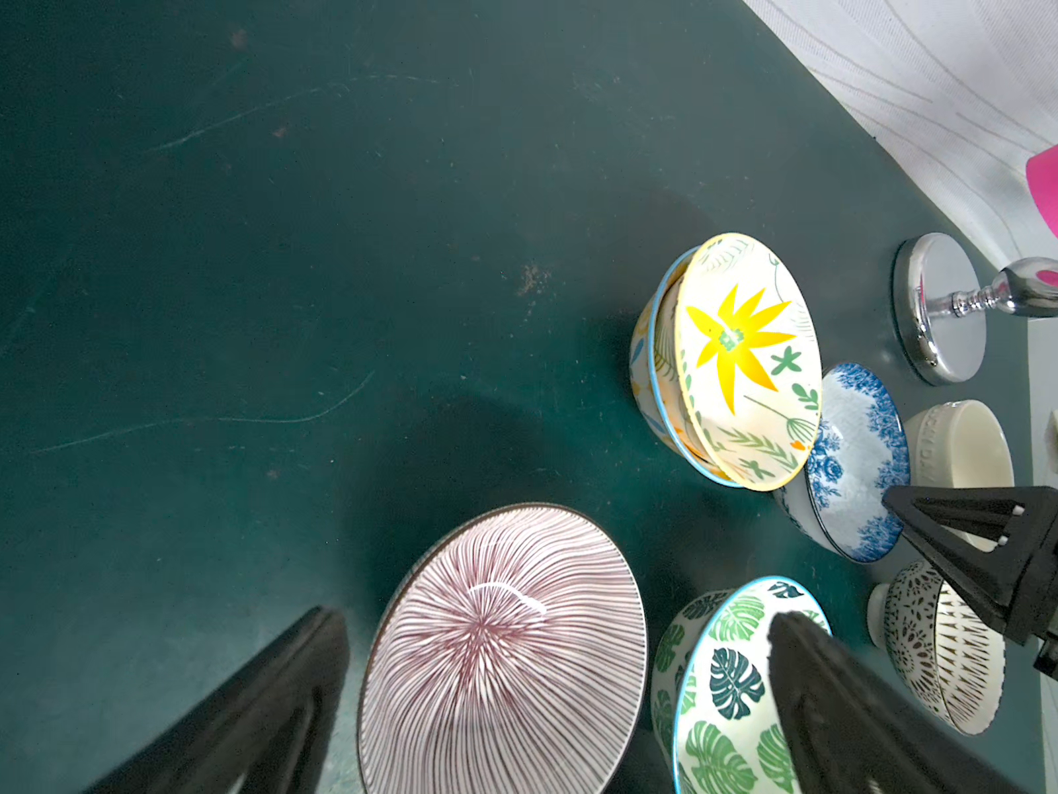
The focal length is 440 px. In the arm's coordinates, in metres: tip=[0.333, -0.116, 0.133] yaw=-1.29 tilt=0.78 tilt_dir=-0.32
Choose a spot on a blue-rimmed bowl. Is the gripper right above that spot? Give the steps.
Blue-rimmed bowl: at (857, 461)
Where the gripper would land: (441, 553)
Offset right in the picture ≈ 0.273 m
Offset up in the picture ≈ 0.033 m
Picture right, in the arm's axes = (cos(yaw), sin(yaw)) = (cos(-1.29), sin(-1.29)) = (0.277, -0.961)
Picture up, in the arm's axes = (-sin(yaw), cos(yaw)) = (0.961, 0.277)
Move = offset right × picture right + offset up × picture up = 0.273 × (0.277, -0.961) + 0.033 × (0.961, 0.277) = (0.107, -0.253) m
New position = tip + move = (0.333, -0.116) + (0.107, -0.253) = (0.440, -0.369) m
Distance to move = √(0.107² + (-0.253)²) = 0.275 m
Lined up (within 0.02 m)? 0.275 ≥ 0.02, so no
